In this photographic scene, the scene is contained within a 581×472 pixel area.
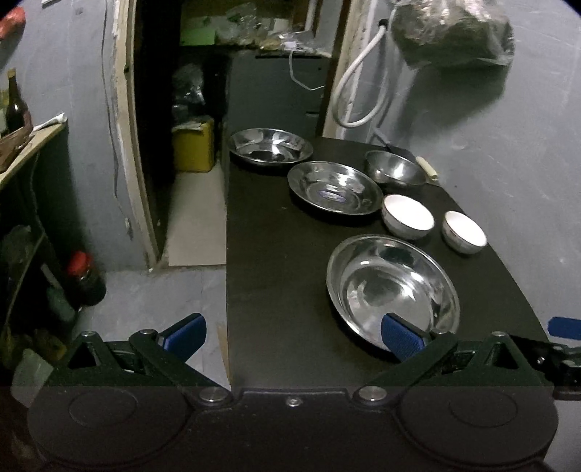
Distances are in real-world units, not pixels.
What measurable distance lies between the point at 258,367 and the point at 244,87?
3.714 feet

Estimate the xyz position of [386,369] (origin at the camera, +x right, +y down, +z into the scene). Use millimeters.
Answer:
(93, 129, 246)

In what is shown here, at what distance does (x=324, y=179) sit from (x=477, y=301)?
33.2cm

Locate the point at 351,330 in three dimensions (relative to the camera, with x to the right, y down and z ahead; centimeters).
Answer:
(5.4, 8.4, 24.9)

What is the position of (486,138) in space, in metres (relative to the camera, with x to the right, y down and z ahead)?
(0.391, -0.216, 0.418)

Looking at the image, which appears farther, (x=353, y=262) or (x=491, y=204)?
(x=491, y=204)

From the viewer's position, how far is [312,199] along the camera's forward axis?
43.0 centimetres

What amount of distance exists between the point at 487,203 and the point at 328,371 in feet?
1.50

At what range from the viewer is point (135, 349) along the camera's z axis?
0.07m

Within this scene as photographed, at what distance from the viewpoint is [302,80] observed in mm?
1048

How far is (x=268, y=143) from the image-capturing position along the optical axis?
1.763ft

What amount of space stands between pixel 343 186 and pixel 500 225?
1.061 feet

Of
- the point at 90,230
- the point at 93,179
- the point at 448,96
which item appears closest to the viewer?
the point at 448,96

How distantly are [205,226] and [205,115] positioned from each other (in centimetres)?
74.9

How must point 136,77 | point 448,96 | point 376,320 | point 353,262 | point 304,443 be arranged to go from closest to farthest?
point 304,443 < point 376,320 < point 353,262 < point 448,96 < point 136,77

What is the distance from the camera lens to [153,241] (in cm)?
107.1

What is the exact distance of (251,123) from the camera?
1160 millimetres

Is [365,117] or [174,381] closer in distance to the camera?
[174,381]

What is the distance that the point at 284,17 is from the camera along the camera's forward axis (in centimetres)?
144.7

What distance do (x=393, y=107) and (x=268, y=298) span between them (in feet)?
2.38

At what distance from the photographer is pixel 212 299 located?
111.7 centimetres

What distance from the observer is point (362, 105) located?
0.80 meters

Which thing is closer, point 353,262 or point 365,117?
point 353,262
